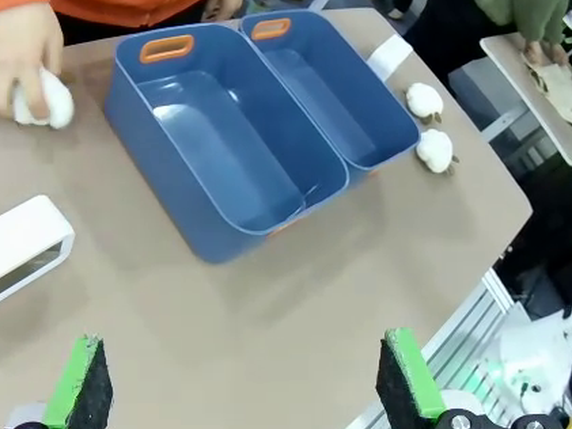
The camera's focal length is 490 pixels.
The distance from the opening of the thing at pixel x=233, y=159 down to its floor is 0.086 m.
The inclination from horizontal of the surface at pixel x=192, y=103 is 3 deg.
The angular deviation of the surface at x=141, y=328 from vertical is 90 deg.
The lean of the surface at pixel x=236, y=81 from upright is 4 deg.
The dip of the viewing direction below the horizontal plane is 47 deg.
